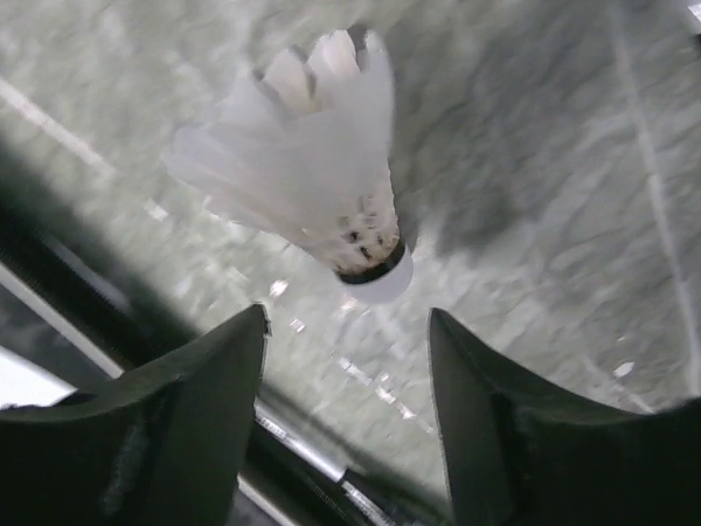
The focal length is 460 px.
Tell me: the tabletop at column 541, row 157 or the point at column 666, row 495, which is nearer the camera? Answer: The point at column 666, row 495, by the look of it.
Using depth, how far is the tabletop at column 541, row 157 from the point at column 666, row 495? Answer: I get 12.5 centimeters.
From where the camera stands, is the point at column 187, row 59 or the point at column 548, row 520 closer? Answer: The point at column 548, row 520, by the look of it.
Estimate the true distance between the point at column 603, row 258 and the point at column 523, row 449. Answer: The distance is about 11.9 centimeters.
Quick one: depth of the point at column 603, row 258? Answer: Approximately 15.9 centimeters.
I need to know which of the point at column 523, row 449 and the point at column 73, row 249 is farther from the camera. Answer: The point at column 73, row 249 is deeper.
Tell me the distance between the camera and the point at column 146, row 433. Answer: The camera is 7.2 centimeters from the point at column 146, row 433.
